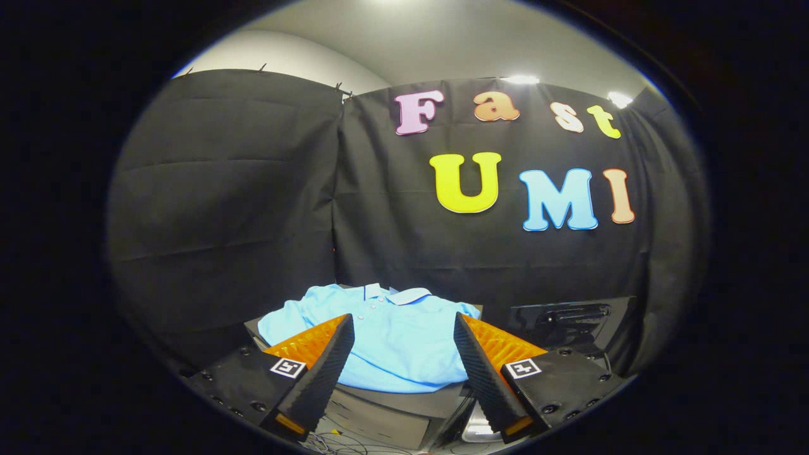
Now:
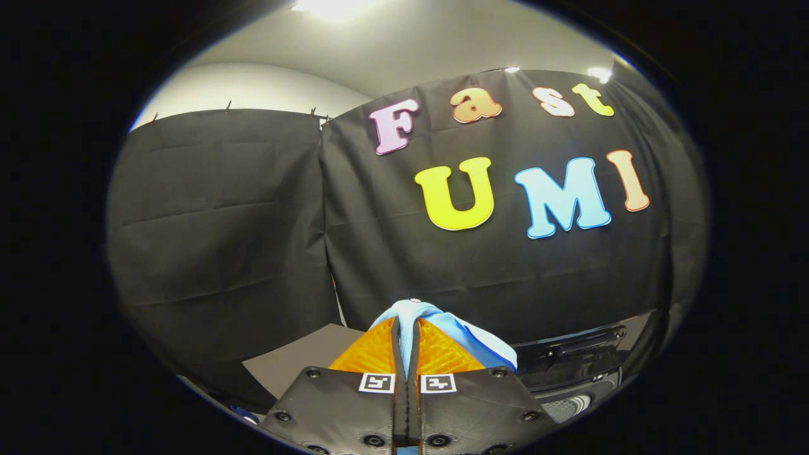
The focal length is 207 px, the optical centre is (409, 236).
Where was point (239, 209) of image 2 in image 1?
[254, 164]
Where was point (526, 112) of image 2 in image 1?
[540, 121]
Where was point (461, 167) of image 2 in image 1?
[474, 158]
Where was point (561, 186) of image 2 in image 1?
[559, 189]
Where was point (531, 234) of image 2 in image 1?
[526, 226]
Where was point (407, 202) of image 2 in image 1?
[419, 181]
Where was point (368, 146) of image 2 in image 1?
[388, 125]
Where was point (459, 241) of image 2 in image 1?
[461, 224]
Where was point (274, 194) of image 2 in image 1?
[291, 155]
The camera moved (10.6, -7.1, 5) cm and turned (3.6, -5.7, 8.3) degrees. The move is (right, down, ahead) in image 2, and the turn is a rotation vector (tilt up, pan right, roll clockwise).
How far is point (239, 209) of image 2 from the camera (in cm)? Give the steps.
In image 1: (254, 164)
Lens distortion: too large to triangulate
Depth by eye: about 62.2 cm
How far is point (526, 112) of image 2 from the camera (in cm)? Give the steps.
In image 1: (540, 121)
Lens distortion: too large to triangulate
Depth by eye: about 63.4 cm
